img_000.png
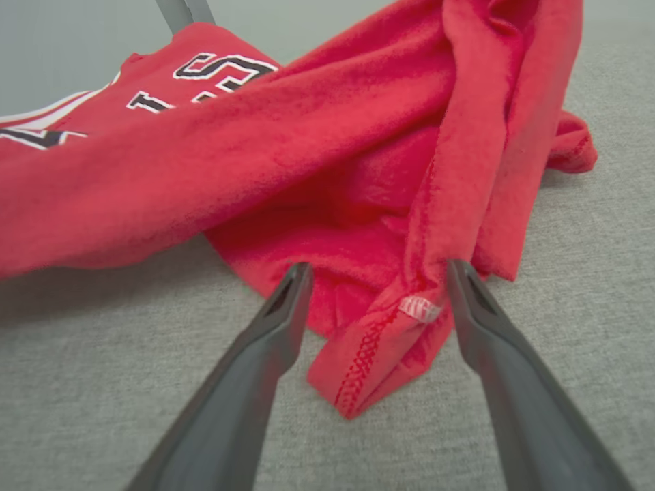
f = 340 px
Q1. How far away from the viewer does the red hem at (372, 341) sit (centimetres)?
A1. Approximately 10.2 cm.

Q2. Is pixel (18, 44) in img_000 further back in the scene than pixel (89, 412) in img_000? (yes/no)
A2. Yes.

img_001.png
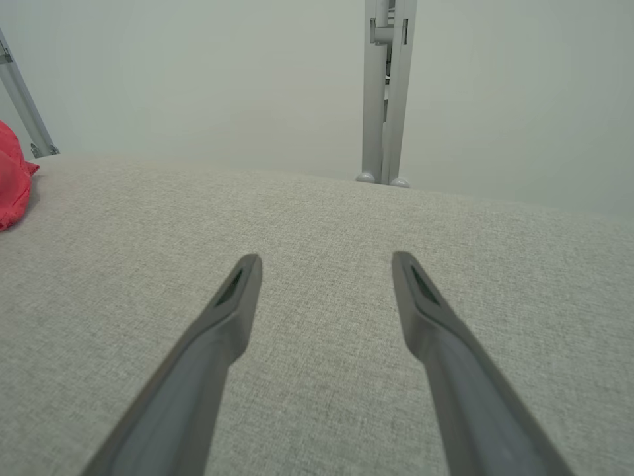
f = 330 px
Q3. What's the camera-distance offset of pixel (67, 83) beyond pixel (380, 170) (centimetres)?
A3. Approximately 18.1 cm.

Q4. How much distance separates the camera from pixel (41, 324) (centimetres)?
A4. Approximately 18.7 cm.

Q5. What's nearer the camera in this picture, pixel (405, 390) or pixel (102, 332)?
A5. Pixel (405, 390).

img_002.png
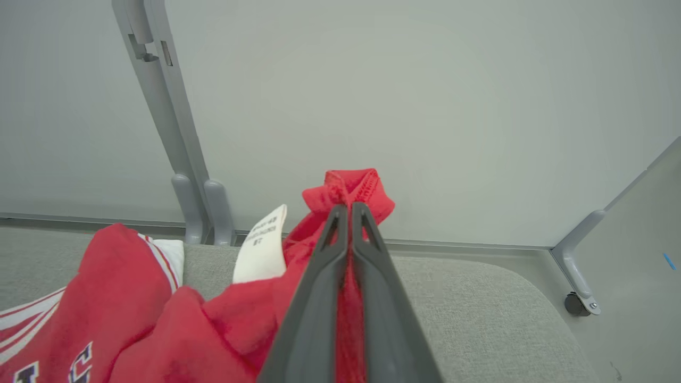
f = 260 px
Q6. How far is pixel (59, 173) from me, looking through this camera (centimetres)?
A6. Approximately 53.3 cm.

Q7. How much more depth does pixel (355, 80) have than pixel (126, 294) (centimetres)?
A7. Approximately 19.0 cm.

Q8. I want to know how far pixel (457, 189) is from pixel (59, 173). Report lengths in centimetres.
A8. Approximately 86.3 cm.

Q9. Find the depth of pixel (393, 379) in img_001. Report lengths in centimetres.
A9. Approximately 14.9 cm.

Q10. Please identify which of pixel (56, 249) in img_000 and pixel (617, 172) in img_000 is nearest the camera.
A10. Pixel (56, 249) in img_000.

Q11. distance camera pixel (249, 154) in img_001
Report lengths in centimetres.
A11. Approximately 73.9 cm.

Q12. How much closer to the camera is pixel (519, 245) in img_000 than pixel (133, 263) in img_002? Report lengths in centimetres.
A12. 13.6 cm.

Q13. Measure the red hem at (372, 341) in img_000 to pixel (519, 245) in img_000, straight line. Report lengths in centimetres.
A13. Approximately 6.5 cm.

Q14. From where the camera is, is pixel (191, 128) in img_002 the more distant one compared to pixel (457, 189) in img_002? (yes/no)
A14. No.

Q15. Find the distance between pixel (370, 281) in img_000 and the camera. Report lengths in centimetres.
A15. Approximately 12.1 cm.

